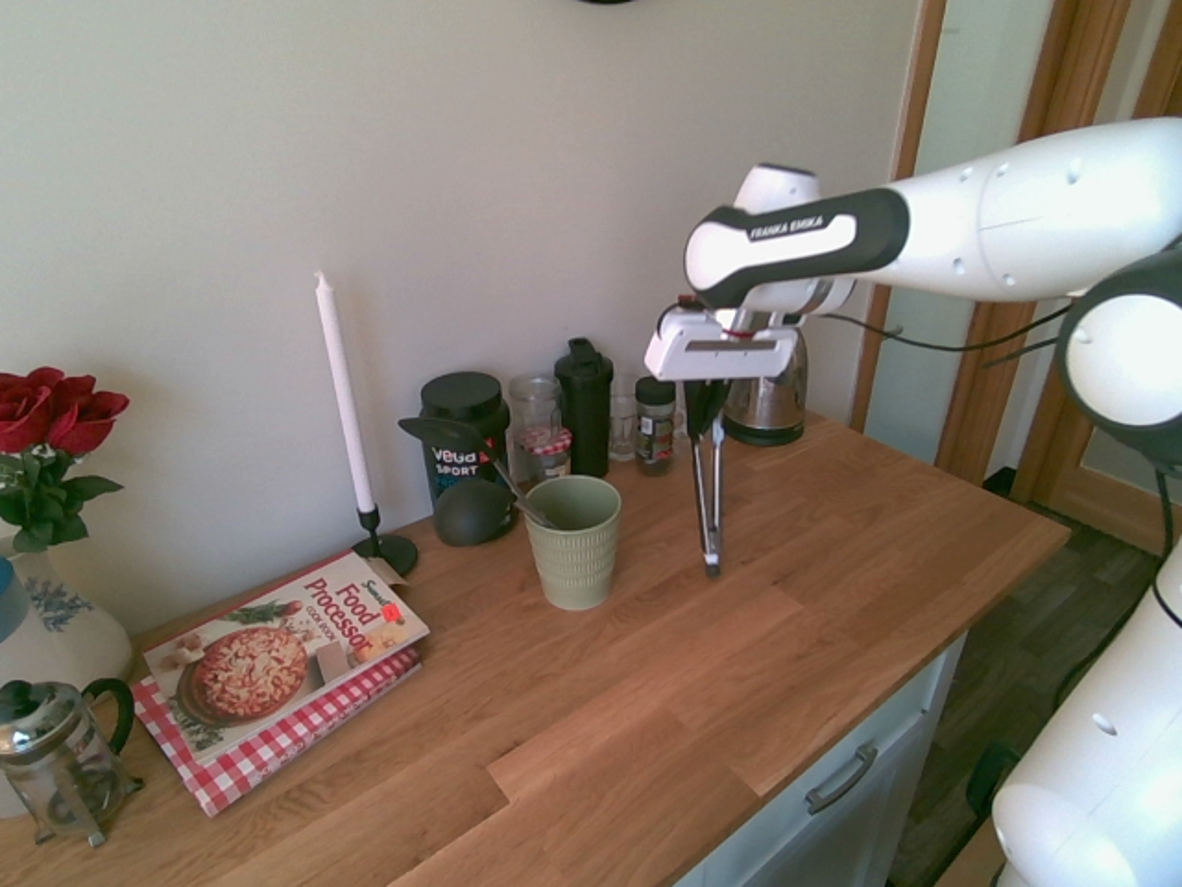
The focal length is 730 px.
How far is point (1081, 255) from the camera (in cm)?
44.9
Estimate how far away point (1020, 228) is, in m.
0.471
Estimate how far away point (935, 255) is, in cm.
52.2
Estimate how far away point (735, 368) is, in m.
0.886
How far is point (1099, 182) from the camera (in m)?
0.426
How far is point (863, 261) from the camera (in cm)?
55.0
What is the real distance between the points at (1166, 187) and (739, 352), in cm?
49.2
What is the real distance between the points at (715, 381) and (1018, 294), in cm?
41.2
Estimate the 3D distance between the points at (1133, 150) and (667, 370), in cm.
48.6
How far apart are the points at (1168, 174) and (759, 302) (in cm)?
34.0
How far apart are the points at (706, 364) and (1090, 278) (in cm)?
43.9
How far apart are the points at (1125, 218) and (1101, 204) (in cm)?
1.6
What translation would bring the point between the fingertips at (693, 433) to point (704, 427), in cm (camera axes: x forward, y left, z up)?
-1.4, -1.2, 0.7
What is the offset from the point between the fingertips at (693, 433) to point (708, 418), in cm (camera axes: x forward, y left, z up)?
-2.1, -1.6, 1.9
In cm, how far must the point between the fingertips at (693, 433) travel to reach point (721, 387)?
7.7
